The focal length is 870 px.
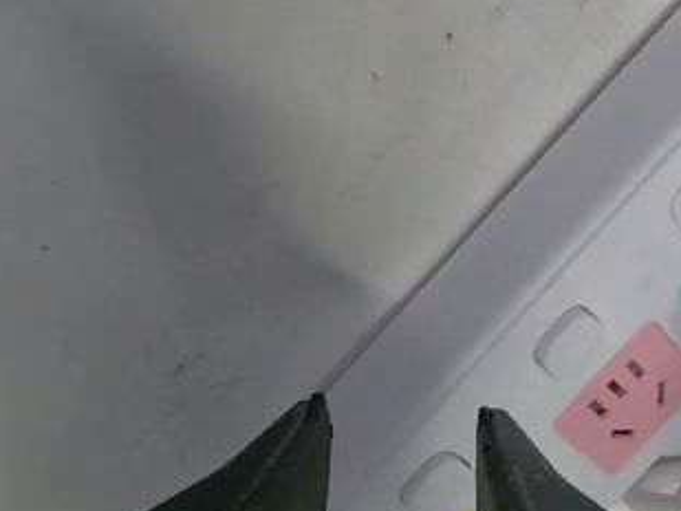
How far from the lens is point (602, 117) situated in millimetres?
183

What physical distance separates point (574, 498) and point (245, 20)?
9.9 cm

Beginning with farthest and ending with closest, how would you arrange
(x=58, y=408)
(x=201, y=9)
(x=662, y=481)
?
(x=662, y=481), (x=58, y=408), (x=201, y=9)

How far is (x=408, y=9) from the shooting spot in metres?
0.164

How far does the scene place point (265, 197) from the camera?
0.556 ft

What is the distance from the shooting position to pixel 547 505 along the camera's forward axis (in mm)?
94

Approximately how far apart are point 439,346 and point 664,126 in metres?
0.063

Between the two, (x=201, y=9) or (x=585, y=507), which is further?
(x=201, y=9)

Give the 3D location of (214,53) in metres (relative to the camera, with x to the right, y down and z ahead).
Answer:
(-0.021, -0.034, 0.154)

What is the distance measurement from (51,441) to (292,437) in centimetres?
7.3

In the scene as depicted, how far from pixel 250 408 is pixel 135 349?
31 mm

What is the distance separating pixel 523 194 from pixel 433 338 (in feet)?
0.123

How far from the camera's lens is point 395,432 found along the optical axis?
17.2 centimetres

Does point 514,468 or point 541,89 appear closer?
point 514,468

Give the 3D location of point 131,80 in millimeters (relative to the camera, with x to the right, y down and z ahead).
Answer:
(-34, -29, 150)

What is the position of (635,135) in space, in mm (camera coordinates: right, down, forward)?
(60, -24, 172)

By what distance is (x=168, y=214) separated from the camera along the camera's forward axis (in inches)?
6.43

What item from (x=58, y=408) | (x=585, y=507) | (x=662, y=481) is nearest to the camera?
(x=585, y=507)

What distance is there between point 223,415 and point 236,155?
2.31 inches

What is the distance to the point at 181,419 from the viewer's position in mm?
184

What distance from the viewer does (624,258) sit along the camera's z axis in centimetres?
17.3

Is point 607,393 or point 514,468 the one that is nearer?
point 514,468

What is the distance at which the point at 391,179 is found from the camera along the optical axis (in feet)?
0.587
